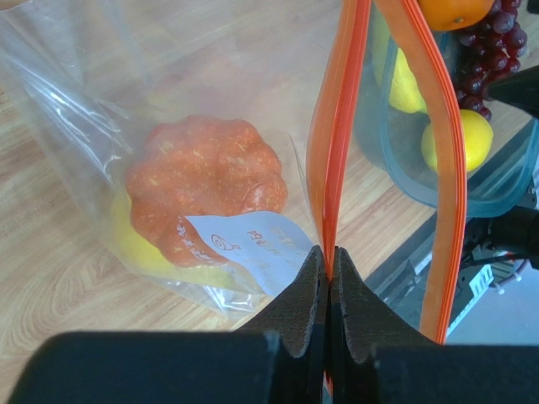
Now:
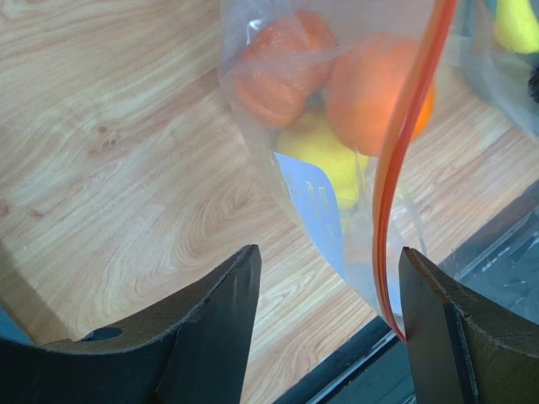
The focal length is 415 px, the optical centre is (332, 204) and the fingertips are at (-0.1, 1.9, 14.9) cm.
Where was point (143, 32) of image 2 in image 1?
out of view
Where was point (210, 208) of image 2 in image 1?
[66, 278]
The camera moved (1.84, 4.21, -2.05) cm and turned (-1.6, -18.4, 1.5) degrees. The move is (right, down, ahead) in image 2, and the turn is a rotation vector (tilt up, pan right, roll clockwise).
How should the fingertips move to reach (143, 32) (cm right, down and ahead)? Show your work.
Same point in image 1: out of view, so can't triangulate
Depth by eye ≈ 30.2 cm
Right of the camera ≈ -13.9 cm
Down from the camera ≈ -12.7 cm
Offset = (right, down, depth) - fingertips = (-13.9, -12.7, 30.2) - (-0.1, 1.9, 14.9) = (-13.8, -14.6, 15.3) cm
Is that point where the fingertips would close? no
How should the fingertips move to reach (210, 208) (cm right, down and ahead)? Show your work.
Same point in image 1: (66, 278)
Lens distortion: small
With the camera's turn undone = (66, 278) rotated by (1.6, 18.4, -1.5) degrees = (229, 262)
Shift in y = 262 - 208 = 54 px
Pixels from centre = 262 - 204 = 58 px
Depth = (focal length × move down - pixels from centre × move ahead) / shift = (415 × 4.21 - 58 × (-2.05)) / 54 = (1747.15 - (-118.9)) / 54 = 1866.05 / 54 = 34.6 cm
Right of the camera = (x - centre x) × depth / focal length = (210 - 332) × 34.6 / 415 = -10.2 cm
Down from the camera = (y - centre y) × depth / focal length = (208 - 204) × 34.6 / 415 = 0.3 cm
Offset = (right, down, depth) - fingertips = (-10.2, 0.3, 34.6) - (-0.1, 1.9, 14.9) = (-10.1, -1.6, 19.7) cm
Is that point where the fingertips would close? no
